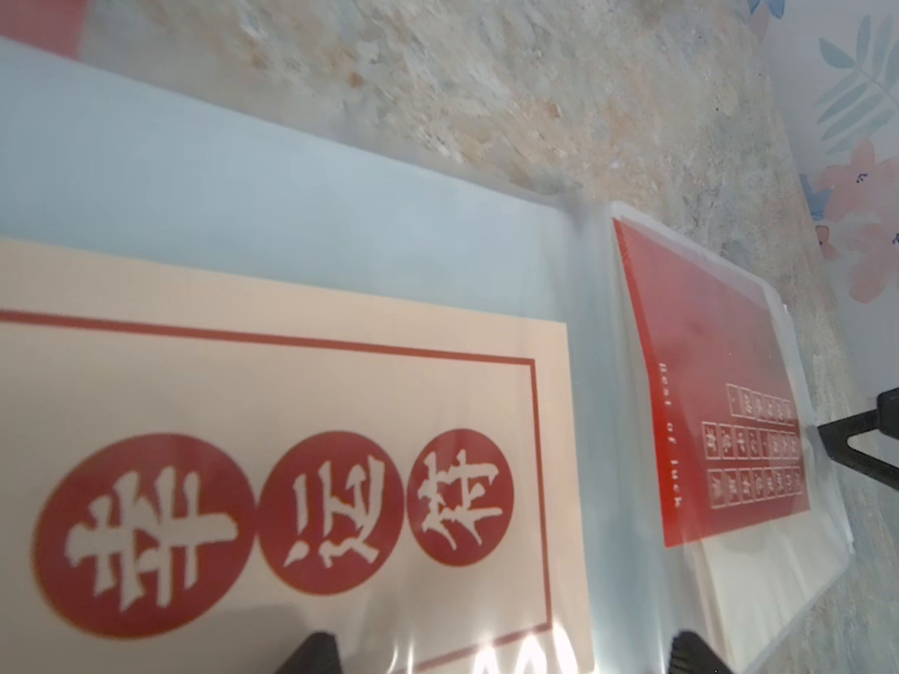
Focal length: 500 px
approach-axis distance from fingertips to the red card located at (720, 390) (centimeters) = 9.5
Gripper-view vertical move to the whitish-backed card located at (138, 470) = up
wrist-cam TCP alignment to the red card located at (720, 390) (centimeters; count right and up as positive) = +7.8, +0.0
